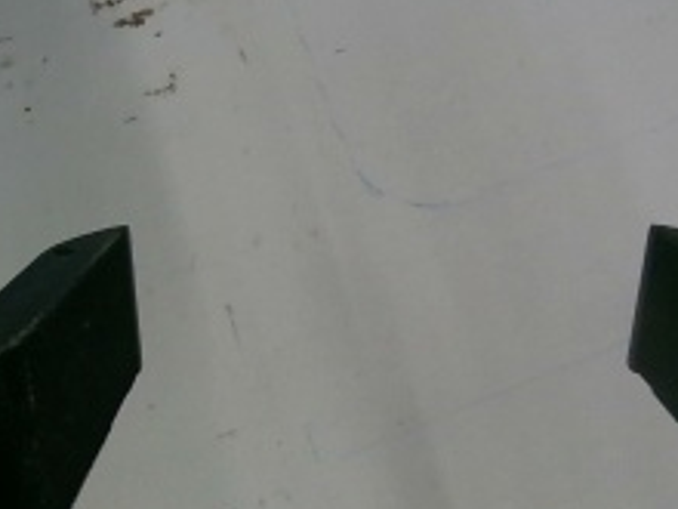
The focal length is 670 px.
how far away is the surface at <574, 263> from the surface at <20, 467>
Answer: 228 mm
What is the distance between the camera and the surface at <574, 263>?
Answer: 259 mm
Tell me which of the surface at <180, 374> and the surface at <20, 467> is more distant from the lens.
Answer: the surface at <180, 374>
From where this photo was taken, how far away is the surface at <392, 242>?
Answer: 257 mm
how far away is the surface at <540, 424> from the camera in this shot
Answer: 248 mm
distance camera the surface at <226, 365>
Answer: 247 mm
Tell me how far into the scene the surface at <624, 254> sits, measured from the camera.
Answer: 261 mm
What's the length of the vector from the surface at <226, 365> to the surface at <540, 424>?
Answer: 117 mm
